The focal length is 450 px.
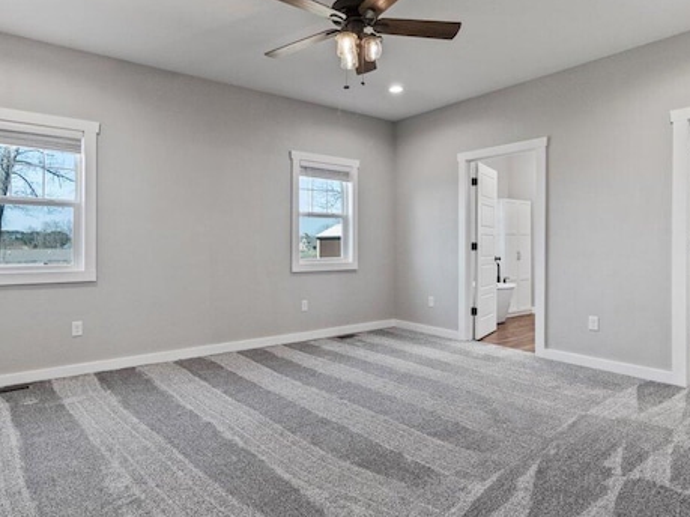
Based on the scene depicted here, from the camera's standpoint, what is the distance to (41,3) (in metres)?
3.09

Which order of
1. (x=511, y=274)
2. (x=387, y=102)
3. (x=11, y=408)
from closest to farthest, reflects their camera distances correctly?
(x=11, y=408) < (x=387, y=102) < (x=511, y=274)

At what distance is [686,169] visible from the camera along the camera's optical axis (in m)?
3.71

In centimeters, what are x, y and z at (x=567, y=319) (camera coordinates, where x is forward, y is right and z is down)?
(447, 213, 59)

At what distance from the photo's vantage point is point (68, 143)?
3827mm

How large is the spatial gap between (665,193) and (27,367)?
5.40 meters

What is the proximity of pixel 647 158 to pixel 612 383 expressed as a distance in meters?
1.90

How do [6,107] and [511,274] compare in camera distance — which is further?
[511,274]

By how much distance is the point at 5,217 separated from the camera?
3.58 metres

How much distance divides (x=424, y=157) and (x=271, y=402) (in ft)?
12.6

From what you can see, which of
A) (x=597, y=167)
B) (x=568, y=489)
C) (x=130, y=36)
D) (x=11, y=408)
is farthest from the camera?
(x=597, y=167)

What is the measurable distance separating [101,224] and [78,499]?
262cm

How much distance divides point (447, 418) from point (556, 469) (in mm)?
784

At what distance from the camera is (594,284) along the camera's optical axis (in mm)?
4272

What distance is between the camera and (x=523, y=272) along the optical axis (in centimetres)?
799

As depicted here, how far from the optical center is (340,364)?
4.30 m

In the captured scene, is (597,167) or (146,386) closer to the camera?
(146,386)

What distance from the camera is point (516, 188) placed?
27.1 ft

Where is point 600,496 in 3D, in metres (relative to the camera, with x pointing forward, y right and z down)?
(2.08, 1.14, 1.07)

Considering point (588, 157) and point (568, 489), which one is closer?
point (568, 489)

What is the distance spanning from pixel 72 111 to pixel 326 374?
124 inches

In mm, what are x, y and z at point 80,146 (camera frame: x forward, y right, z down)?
(3877, -2313, -976)

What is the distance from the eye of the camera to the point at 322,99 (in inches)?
210
